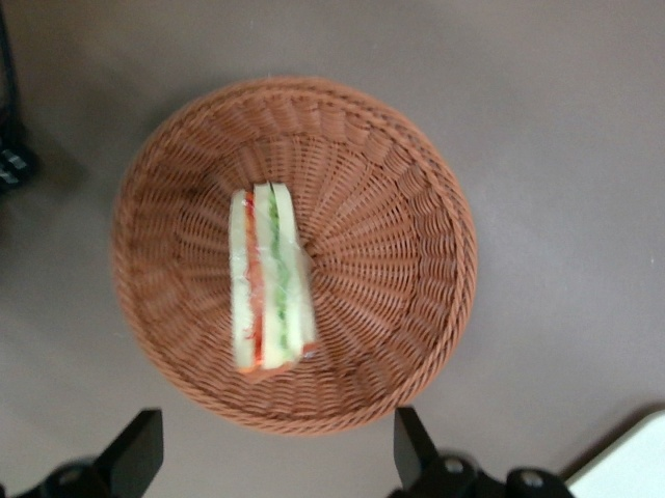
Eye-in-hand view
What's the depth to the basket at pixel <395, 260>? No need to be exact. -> ~14 in
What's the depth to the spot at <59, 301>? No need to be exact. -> ~16 in
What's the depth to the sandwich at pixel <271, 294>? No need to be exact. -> ~11 in
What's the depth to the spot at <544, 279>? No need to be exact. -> ~14 in
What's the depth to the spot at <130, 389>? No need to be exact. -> ~16 in
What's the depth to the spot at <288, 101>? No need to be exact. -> ~12 in
